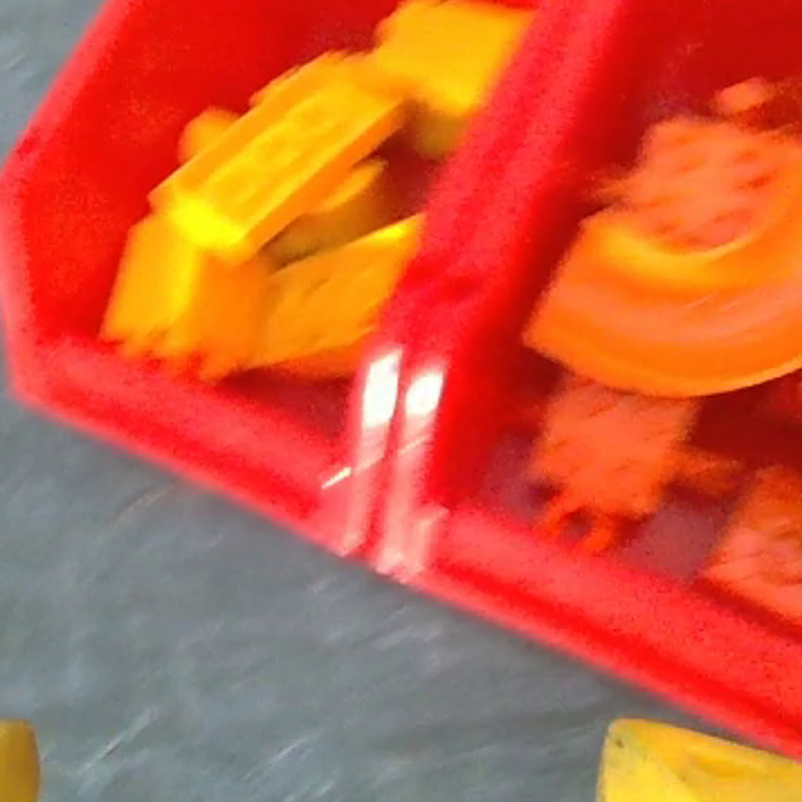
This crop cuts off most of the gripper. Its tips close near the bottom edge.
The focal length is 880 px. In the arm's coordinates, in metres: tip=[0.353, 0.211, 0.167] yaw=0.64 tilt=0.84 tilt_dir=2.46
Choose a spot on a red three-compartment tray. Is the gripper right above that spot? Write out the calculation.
Red three-compartment tray: at (663, 1)
Spot straight below the gripper: (473, 758)
Offset right in the image ~ 0.064 m
Offset up in the image ~ 0.174 m
Image right, in the arm's axes = (cos(yaw), sin(yaw)) = (cos(0.64), sin(0.64)) = (0.802, 0.597)
Image up, in the arm's axes = (-sin(yaw), cos(yaw)) = (-0.597, 0.802)
Move = offset right * image right + offset up * image up = 0.064 * (0.802, 0.597) + 0.174 * (-0.597, 0.802) = (-0.053, 0.178) m
Target = tip + move = (0.353, 0.211) + (-0.053, 0.178) = (0.300, 0.389) m
Distance to move = sqrt((-0.053)**2 + 0.178**2) = 0.186 m
Lined up (within 0.02 m)? 0.186 >= 0.02, so no
